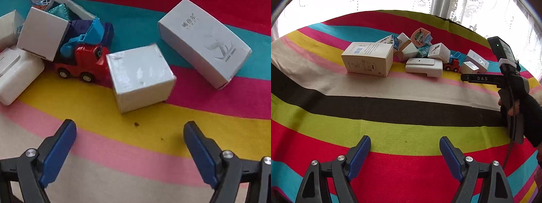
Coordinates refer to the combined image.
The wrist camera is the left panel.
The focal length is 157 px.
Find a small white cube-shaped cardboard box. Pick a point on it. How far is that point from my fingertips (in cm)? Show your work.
Where the fingertips would meet: at (131, 122), depth ≈ 12.9 cm
Small white cube-shaped cardboard box: at (141, 77), depth ≈ 11.8 cm
Forward = object depth - fingertip depth = 11.8 - 12.9 = -1.1 cm
Right of the fingertips ≈ 0.7 cm
Down from the fingertips ≈ -3.8 cm
Distance = √(forward² + right² + down²) = √((-1.1)² + 0.7² + (-3.8)²) = 4.0 cm
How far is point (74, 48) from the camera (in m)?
0.137
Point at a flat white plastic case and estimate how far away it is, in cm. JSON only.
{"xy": [13, 72], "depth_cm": 12.6}
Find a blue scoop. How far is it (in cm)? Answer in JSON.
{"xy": [93, 33], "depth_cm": 13.2}
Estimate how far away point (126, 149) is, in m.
0.115
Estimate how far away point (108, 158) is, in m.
0.110
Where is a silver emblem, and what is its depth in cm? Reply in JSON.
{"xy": [218, 46], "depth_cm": 11.8}
